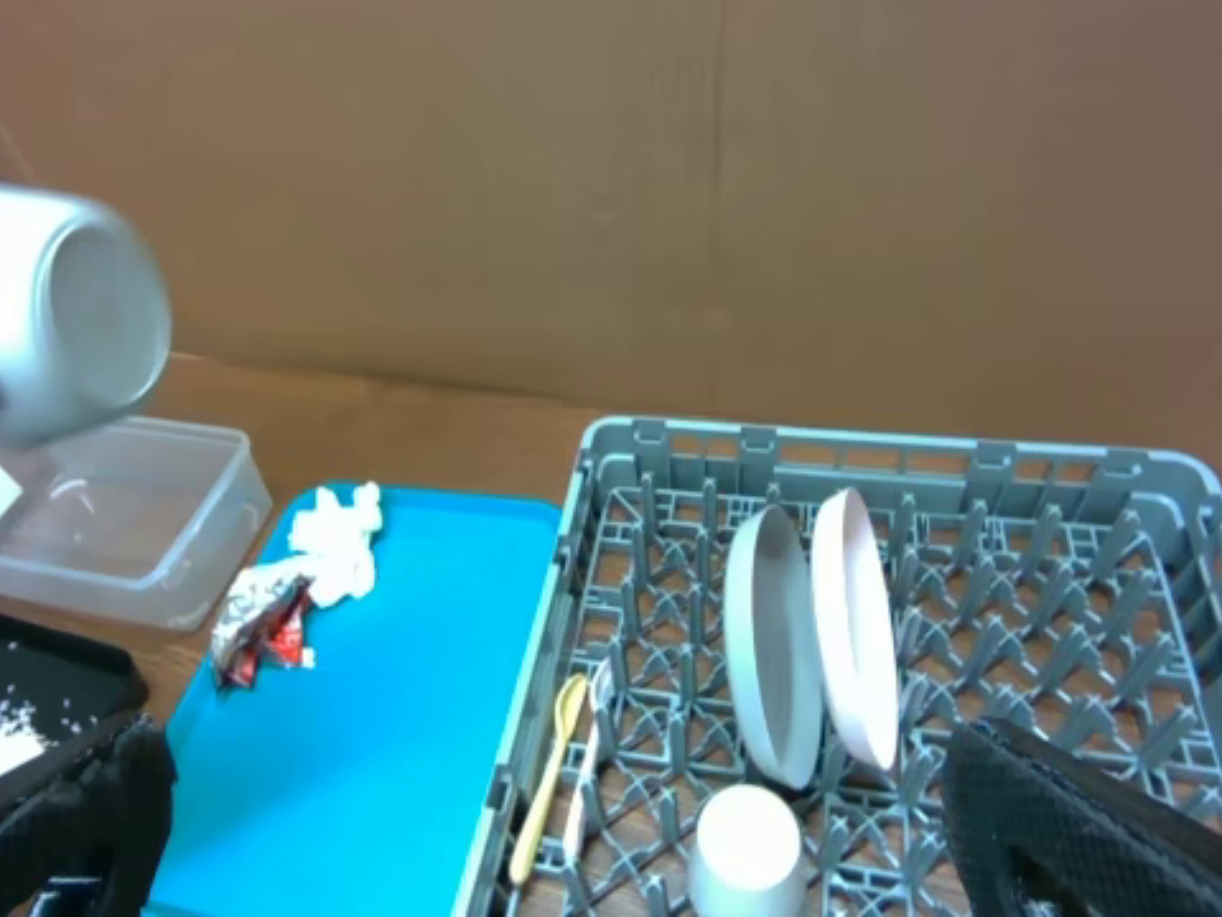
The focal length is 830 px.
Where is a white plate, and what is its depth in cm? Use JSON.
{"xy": [780, 599], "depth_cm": 57.8}
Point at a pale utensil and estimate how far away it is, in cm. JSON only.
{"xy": [571, 696], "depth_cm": 63.2}
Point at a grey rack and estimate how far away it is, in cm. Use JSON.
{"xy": [1085, 627], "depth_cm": 63.7}
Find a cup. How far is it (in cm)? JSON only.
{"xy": [34, 306], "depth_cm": 35.2}
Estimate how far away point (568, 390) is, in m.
0.91
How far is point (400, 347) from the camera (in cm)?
95.1
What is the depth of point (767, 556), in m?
0.55
